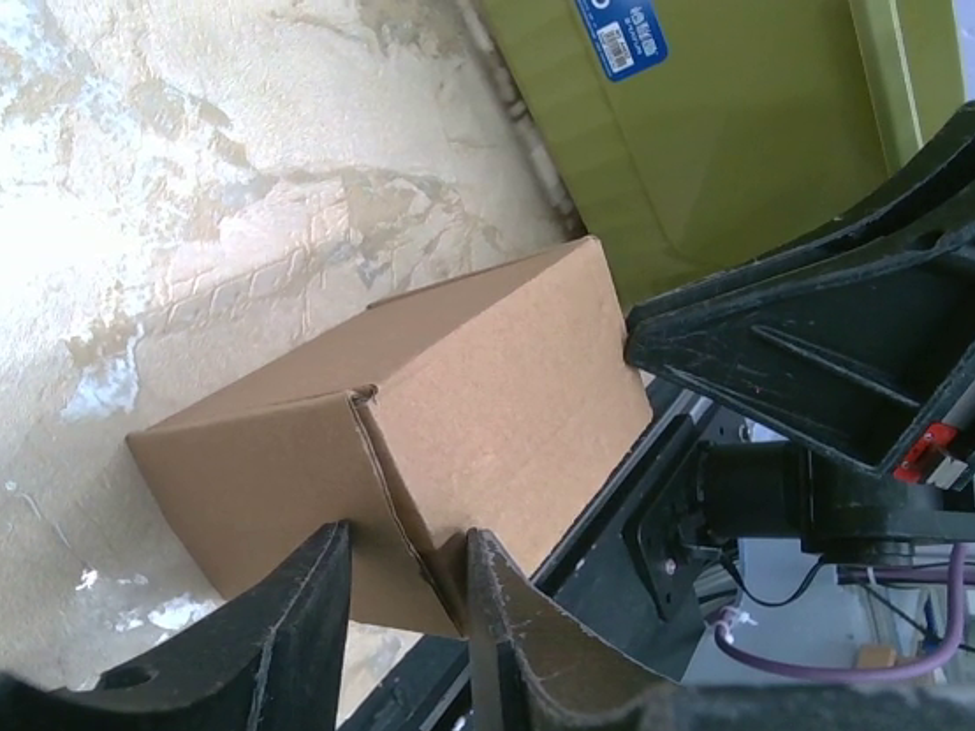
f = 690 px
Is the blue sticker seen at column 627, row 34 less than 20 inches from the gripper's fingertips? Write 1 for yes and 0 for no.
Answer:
1
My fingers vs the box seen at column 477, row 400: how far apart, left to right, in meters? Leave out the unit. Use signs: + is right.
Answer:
+0.016
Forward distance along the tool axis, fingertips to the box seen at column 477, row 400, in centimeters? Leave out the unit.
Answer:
2.6
